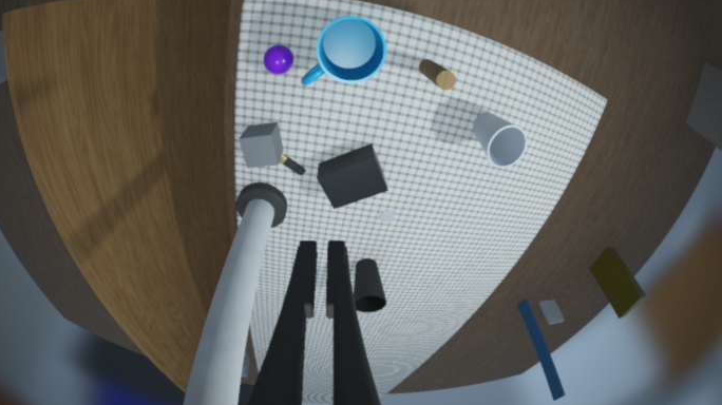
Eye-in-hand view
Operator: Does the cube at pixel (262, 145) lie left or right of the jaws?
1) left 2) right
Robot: 1)
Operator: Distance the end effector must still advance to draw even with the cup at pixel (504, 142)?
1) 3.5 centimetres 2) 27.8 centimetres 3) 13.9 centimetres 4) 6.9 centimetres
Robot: 2)
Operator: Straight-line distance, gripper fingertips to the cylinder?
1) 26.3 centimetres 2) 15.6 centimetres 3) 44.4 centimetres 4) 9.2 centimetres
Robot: 1)
